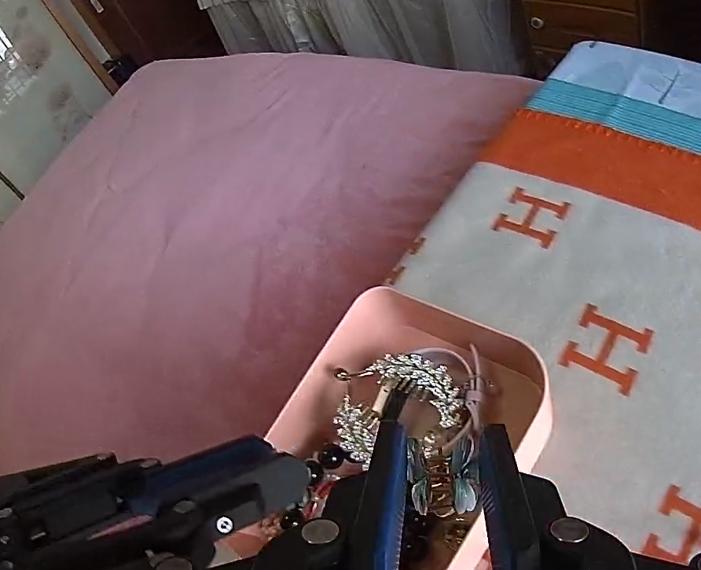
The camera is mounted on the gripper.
the spot at pixel (70,181) depth estimate (centimeters) = 130.3
farther object (the spot at pixel (310,281) | the spot at pixel (217,169)) = spot at pixel (217,169)
the spot at pixel (557,402)-to-spot at pixel (251,139) depth gap (centimeters) = 60.0
